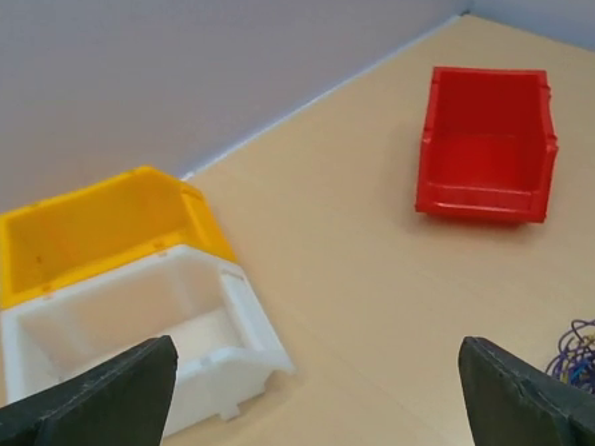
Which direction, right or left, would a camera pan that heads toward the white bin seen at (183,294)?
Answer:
left
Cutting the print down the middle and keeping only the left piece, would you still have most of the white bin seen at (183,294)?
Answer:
yes
